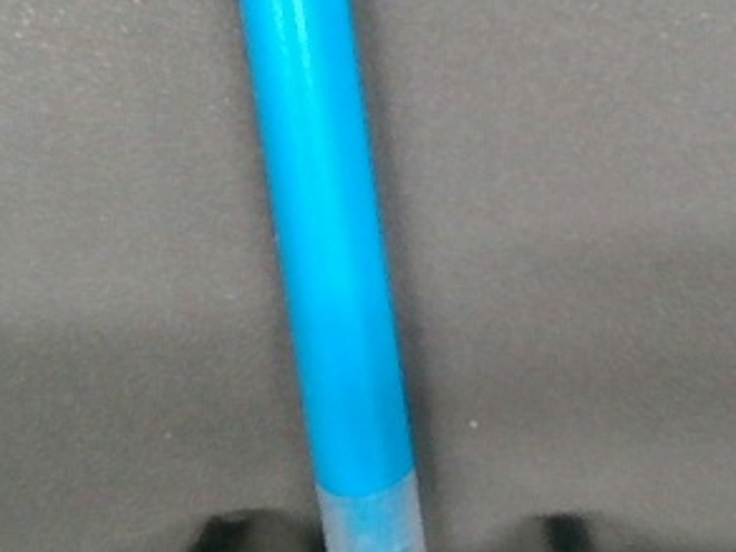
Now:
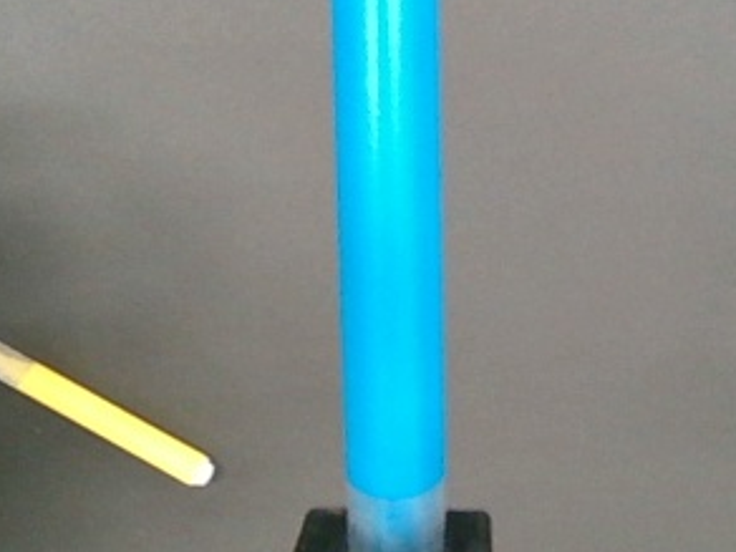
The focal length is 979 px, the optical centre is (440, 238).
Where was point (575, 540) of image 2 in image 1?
out of view
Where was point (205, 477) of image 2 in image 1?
out of view
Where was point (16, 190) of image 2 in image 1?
out of view
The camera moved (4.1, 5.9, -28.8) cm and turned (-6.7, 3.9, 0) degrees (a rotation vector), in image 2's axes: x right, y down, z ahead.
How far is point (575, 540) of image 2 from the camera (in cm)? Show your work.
In image 1: out of view, so can't triangulate
Depth by eye: about 49.9 cm
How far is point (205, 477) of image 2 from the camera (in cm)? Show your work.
In image 1: out of view, so can't triangulate
Depth by eye: about 46.9 cm
